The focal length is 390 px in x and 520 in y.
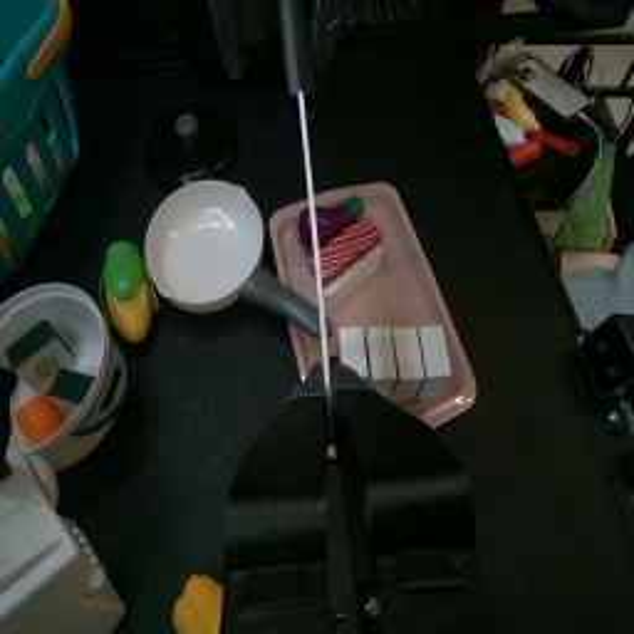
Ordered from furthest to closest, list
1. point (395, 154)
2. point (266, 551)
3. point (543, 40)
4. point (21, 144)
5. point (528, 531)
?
point (543, 40)
point (395, 154)
point (21, 144)
point (528, 531)
point (266, 551)

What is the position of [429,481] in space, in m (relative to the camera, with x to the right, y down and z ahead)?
(0.023, 0.023, 0.073)

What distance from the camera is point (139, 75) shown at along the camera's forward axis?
56.7 cm

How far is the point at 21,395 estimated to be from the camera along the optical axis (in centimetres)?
32.0

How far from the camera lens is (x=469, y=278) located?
420mm

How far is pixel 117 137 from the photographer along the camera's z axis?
509 mm

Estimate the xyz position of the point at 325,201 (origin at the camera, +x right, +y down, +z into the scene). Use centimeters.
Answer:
(1.8, -10.4, 45.3)

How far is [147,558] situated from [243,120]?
414 millimetres

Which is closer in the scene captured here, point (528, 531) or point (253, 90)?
point (528, 531)

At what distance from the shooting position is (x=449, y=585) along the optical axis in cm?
6.7

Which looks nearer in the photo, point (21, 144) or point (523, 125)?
point (21, 144)

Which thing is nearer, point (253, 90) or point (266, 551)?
point (266, 551)

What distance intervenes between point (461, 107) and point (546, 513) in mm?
417

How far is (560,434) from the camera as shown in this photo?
1.140ft

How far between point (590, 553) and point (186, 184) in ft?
1.581

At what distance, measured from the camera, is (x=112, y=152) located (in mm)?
497

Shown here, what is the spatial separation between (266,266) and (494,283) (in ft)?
0.815

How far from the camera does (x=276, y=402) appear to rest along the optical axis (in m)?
0.357

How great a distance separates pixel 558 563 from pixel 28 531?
36.7 cm

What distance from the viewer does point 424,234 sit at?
0.445m

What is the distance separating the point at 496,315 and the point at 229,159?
0.339 m

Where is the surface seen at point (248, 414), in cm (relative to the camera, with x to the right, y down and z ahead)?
(-5.6, 6.4, 35.1)

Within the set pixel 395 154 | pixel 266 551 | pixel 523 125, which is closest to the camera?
pixel 266 551
